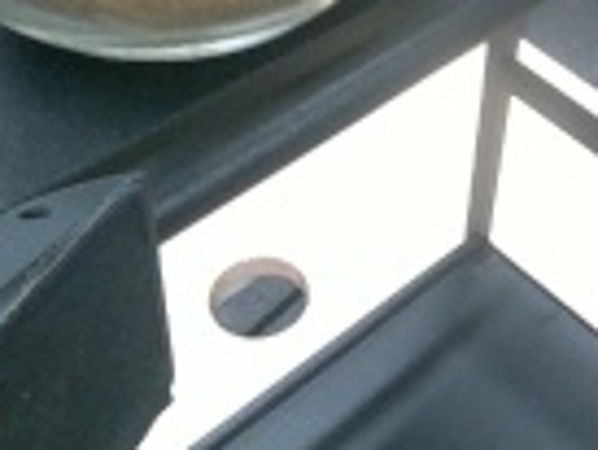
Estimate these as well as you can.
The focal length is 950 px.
The distance between the lens and point (x=237, y=412) is 44.6 cm.
Straight-line distance, point (x=285, y=259) to point (x=556, y=185): 15.7 cm.
The scene depth at point (x=521, y=391) is 44.3 cm.
The Euclidean distance from point (x=294, y=329) to point (x=237, y=412) measures 5.1 cm.
In this image, the depth of point (x=294, y=329) is roughly 47.8 cm.
Measured from the camera, point (x=556, y=185) is 52.5 cm away.
